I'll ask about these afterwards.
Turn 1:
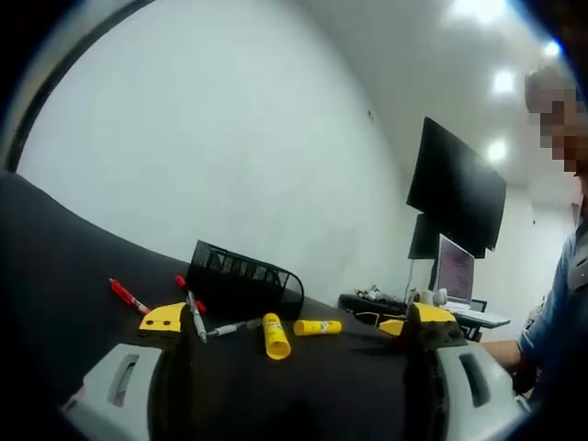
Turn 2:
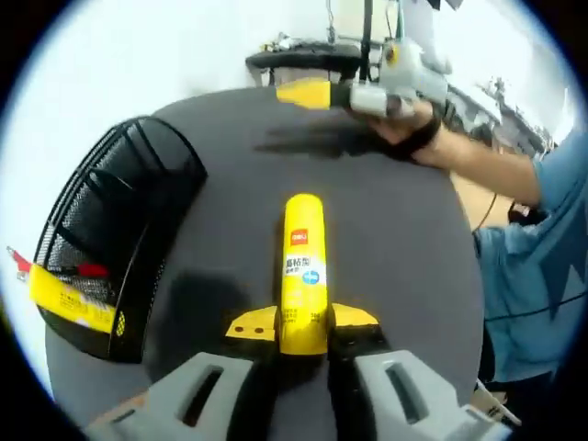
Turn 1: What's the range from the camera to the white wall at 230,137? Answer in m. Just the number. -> 0.627
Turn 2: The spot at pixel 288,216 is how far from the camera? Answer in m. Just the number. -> 0.143
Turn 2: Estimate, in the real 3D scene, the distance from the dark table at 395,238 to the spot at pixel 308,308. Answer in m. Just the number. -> 0.103
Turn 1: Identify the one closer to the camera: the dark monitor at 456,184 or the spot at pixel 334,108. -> dark monitor at 456,184
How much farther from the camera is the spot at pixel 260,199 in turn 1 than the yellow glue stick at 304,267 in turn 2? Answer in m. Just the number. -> 0.647
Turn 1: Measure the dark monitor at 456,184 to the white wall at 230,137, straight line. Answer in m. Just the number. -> 0.876
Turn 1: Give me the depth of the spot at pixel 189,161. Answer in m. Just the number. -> 0.528
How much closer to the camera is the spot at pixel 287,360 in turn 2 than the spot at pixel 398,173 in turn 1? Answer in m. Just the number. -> 2.022
